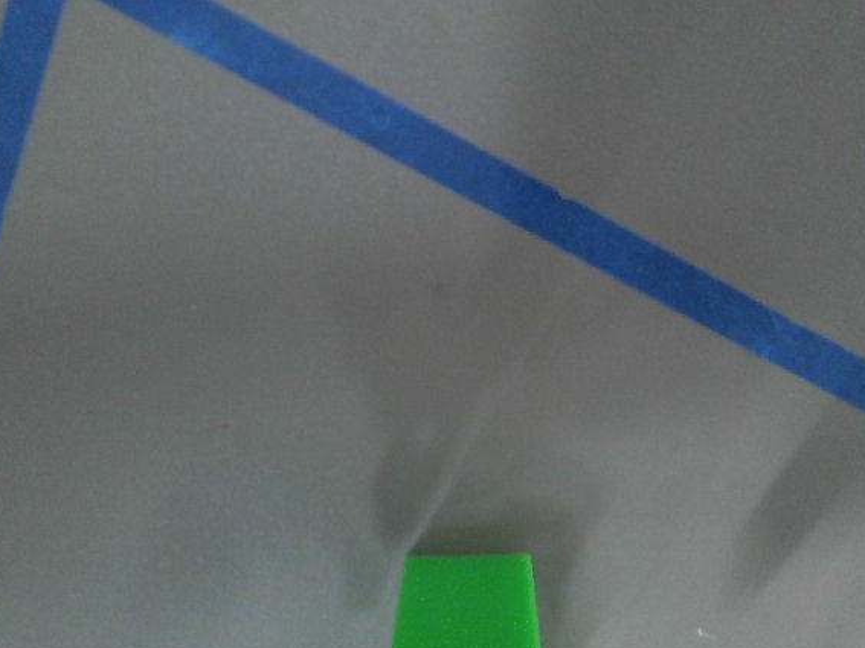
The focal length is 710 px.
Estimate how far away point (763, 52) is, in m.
0.130
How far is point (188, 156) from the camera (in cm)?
14.0
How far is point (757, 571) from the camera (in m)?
0.172
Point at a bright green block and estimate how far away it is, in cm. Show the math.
Position in the image: (469, 641)
Opposite edges: (392, 641), (540, 641)
Size in pixels = 540 - 392 = 148 px
Actual size ≈ 3.1 cm
Distance from the camera = focal length * actual size / size in pixels = 710 * 3.1 / 148 = 14.9 cm
